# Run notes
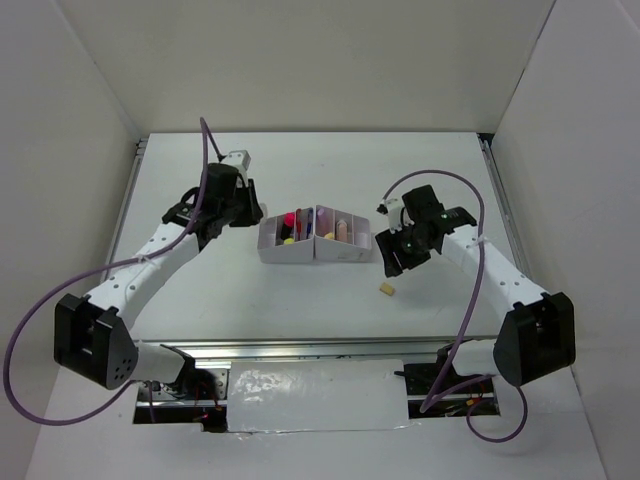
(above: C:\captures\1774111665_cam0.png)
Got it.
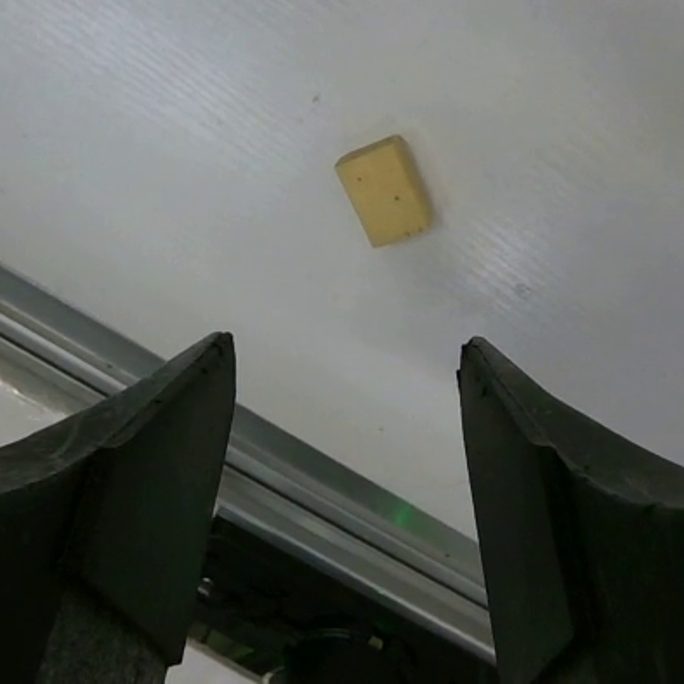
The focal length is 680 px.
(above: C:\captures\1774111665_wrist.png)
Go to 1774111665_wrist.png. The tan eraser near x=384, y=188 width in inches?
1.0 inches

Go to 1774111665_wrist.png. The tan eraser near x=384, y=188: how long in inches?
1.4 inches

